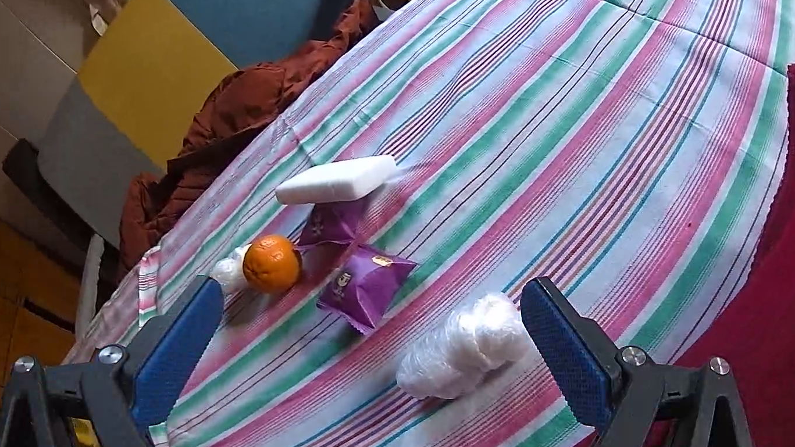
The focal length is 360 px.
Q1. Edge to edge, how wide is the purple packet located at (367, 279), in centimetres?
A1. About 4.1cm across.

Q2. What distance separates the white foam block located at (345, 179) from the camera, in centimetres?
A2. It's 25.8cm away.

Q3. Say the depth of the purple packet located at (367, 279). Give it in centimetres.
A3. Roughly 22.1cm from the viewpoint.

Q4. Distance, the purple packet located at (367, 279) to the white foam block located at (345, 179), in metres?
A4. Close to 0.075m.

